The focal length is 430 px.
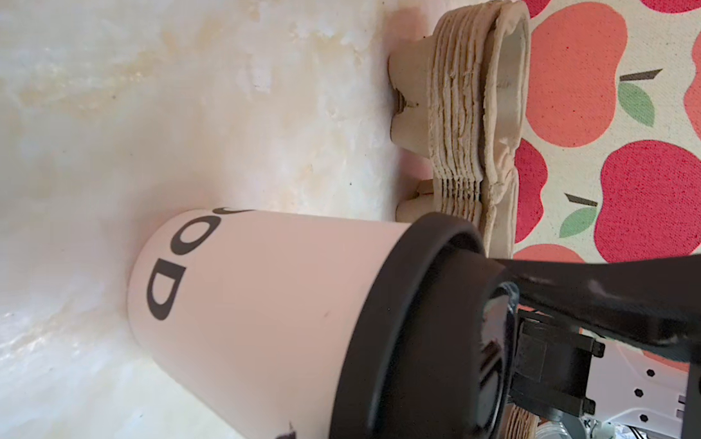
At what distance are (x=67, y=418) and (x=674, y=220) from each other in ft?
2.42

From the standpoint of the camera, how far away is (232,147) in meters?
0.19

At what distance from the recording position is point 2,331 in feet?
0.41

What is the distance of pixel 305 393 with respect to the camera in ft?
0.33

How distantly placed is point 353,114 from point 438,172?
0.07 meters

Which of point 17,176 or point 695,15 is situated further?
point 695,15

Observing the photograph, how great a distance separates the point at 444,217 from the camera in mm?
118

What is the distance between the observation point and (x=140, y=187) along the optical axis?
15.5 centimetres

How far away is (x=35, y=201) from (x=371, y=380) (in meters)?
0.11

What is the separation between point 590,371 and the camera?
15.43 inches

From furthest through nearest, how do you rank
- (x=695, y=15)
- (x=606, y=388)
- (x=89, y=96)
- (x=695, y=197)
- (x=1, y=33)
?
(x=695, y=197)
(x=695, y=15)
(x=606, y=388)
(x=89, y=96)
(x=1, y=33)

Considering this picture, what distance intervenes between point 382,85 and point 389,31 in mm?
35

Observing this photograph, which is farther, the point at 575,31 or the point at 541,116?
the point at 541,116

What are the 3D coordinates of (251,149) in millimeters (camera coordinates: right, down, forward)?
(-47, -31, 201)

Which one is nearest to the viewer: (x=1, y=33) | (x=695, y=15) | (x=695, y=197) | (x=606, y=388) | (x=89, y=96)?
(x=1, y=33)

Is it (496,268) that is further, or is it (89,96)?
(89,96)

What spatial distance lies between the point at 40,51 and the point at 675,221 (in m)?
0.75

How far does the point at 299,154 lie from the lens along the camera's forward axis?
0.762 feet

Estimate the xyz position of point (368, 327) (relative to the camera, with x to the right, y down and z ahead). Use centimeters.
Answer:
(0.4, 2.2, 9.5)

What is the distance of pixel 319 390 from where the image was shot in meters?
0.10

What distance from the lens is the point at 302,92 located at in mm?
226

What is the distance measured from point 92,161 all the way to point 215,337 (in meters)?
0.07

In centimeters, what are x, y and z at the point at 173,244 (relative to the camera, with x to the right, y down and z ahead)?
(-6.3, 0.8, 15.0)
